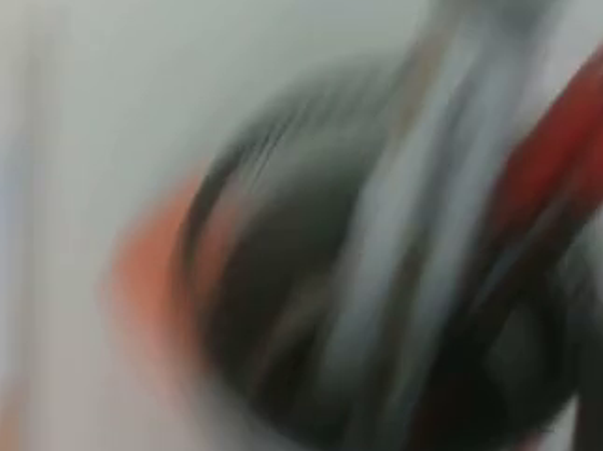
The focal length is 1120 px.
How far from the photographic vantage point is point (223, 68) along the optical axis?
0.426 m

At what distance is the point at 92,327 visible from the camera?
36.6cm

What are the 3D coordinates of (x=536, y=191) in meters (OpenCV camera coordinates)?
(0.051, -0.008, 0.247)

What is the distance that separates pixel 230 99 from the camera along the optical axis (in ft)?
1.370

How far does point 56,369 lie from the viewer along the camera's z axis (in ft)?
1.176

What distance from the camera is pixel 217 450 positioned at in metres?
0.343

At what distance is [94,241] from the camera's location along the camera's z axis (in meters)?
0.384

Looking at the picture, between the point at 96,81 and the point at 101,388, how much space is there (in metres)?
0.130

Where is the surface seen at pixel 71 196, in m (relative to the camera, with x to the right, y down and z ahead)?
(-0.081, -0.010, 0.396)

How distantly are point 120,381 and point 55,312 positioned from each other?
3.5 centimetres

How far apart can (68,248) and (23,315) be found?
0.028 m

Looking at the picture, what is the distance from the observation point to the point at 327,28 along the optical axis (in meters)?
0.432

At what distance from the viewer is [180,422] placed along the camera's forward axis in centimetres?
34.6

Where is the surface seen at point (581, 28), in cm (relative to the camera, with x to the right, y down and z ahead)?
(10.5, -7.4, 42.2)

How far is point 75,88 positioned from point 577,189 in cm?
23.9

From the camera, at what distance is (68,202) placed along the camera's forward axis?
0.395 metres

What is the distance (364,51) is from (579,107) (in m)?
0.196

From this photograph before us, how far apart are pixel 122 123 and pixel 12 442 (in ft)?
0.408
